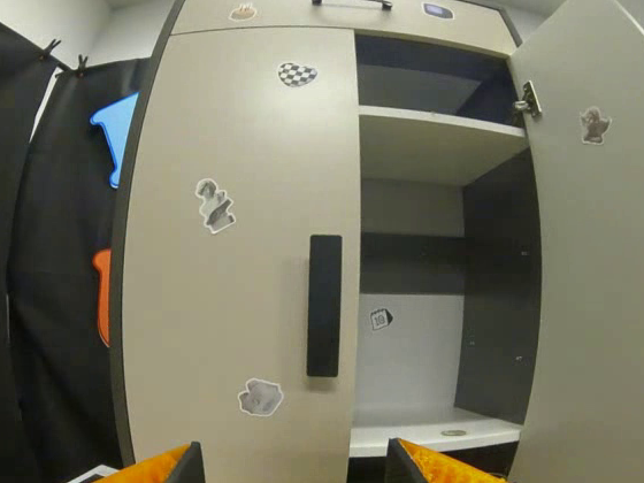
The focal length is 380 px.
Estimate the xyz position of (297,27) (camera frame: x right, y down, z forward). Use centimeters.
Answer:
(-2.7, -31.8, 40.0)

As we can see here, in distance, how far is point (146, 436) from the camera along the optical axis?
0.998 feet

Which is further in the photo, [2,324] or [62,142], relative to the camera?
[62,142]

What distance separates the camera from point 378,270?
0.640 metres

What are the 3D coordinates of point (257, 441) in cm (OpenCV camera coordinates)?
(-6.5, 22.5, 31.3)

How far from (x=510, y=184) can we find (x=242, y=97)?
1.268 ft

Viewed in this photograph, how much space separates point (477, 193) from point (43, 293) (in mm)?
937

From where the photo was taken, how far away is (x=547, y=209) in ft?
1.224

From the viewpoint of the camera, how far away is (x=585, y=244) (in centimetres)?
30.4

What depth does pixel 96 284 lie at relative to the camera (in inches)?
27.22

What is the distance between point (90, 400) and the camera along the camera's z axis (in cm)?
62.7

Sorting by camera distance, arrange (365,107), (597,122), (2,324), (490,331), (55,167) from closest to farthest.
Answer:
(597,122) → (365,107) → (490,331) → (2,324) → (55,167)

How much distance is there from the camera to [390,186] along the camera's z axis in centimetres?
66.4

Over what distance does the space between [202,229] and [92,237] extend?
54.8 cm

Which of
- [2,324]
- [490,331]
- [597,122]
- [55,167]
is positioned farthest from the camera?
[55,167]

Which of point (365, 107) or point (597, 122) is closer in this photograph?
point (597, 122)

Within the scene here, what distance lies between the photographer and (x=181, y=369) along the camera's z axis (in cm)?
32.1

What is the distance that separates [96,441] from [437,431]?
0.744 meters

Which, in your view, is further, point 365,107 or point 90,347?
point 90,347

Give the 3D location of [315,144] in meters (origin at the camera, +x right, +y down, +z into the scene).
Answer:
(-0.006, -0.114, 0.368)

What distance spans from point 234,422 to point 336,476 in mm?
130

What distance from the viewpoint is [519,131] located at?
0.408 m

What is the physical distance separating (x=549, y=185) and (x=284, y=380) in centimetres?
38.2
